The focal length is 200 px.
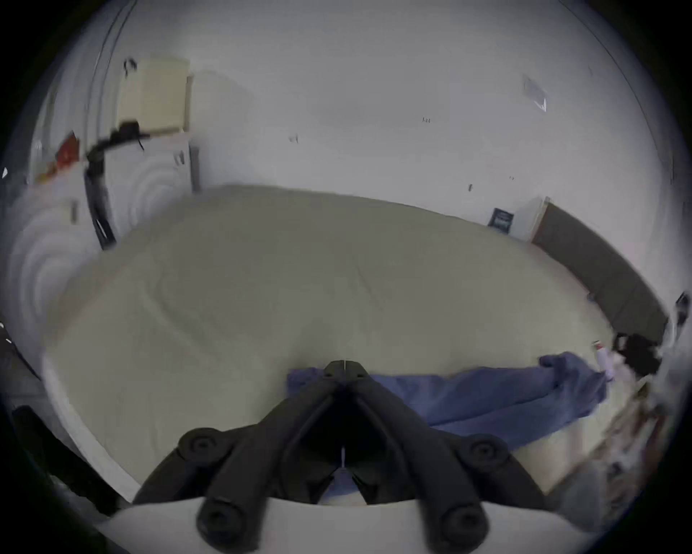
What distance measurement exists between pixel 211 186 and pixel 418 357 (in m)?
1.35

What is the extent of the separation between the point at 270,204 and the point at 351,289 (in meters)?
0.56

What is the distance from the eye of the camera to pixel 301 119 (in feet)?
2.60

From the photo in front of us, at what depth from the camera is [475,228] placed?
88.3cm

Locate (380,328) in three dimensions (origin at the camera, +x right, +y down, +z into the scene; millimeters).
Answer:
(53, 78, 310)

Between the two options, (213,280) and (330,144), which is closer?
(213,280)

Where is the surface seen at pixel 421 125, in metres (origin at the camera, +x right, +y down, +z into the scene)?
(0.368, -0.744, 0.776)

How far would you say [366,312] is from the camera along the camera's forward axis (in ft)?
1.09

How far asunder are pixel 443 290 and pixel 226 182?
4.016ft

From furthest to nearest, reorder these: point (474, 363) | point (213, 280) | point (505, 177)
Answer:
point (505, 177) > point (213, 280) > point (474, 363)

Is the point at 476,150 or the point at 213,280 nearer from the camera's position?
the point at 213,280

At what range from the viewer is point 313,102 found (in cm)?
73.9

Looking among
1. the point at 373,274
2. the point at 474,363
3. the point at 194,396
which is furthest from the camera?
the point at 373,274

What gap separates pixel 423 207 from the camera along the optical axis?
1.03 m

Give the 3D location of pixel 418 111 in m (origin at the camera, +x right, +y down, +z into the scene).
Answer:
(0.350, -0.806, 0.733)

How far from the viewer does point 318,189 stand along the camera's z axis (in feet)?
3.29

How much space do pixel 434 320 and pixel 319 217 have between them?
483 millimetres

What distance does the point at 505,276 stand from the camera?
51.7cm

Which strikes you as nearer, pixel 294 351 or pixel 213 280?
pixel 294 351

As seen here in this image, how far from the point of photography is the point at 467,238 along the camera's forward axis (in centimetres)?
71.9

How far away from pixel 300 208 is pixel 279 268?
0.40m

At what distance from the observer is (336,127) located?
2.672 ft

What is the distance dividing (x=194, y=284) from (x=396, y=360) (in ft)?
1.24
